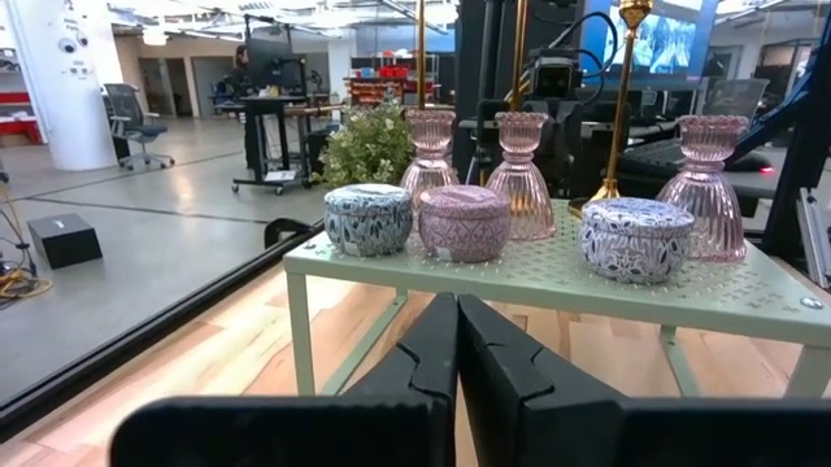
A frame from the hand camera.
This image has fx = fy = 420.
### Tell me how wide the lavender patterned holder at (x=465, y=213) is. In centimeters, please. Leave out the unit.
6.6

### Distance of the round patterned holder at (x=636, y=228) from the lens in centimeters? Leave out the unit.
26.4

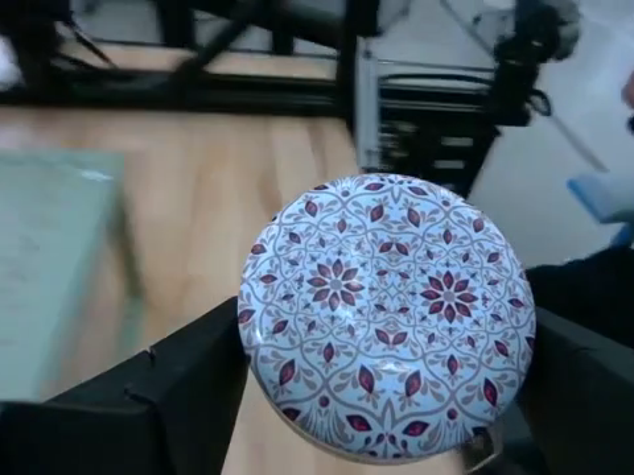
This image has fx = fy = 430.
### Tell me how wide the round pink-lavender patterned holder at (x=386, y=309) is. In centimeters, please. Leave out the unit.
5.8

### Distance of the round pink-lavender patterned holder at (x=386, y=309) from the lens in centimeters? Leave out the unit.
8.4

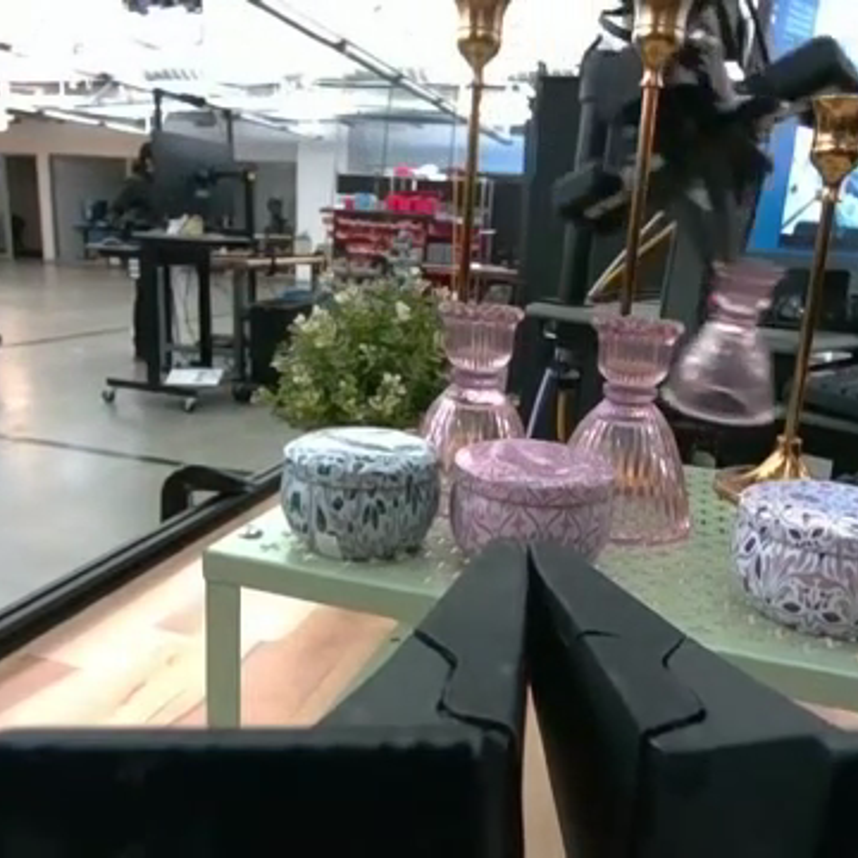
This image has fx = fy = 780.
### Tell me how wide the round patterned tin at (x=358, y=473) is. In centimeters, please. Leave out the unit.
6.5

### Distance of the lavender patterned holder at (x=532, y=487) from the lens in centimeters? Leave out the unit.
29.9

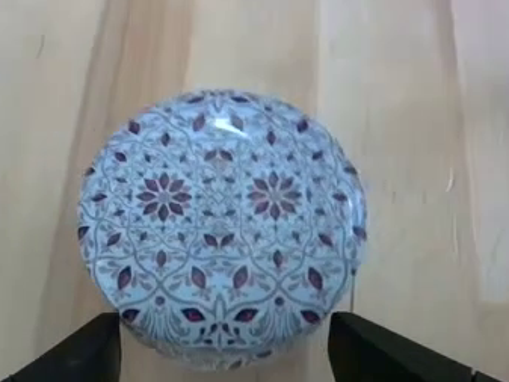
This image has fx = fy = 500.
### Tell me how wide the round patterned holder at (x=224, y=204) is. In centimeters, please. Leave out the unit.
5.7

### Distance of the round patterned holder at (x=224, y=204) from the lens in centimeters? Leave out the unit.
9.7

